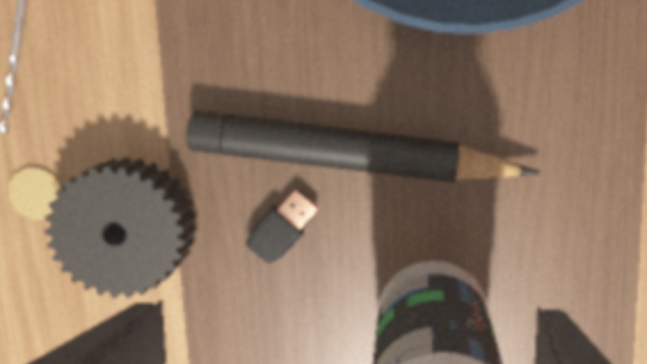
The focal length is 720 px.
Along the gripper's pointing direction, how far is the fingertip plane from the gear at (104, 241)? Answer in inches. 5.5 inches
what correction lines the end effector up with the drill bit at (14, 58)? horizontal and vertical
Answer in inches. Left 6.0 inches, up 1.9 inches
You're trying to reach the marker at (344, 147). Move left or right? Left
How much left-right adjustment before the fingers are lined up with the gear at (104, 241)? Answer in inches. Left 4.6 inches
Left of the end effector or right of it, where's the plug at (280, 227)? Left
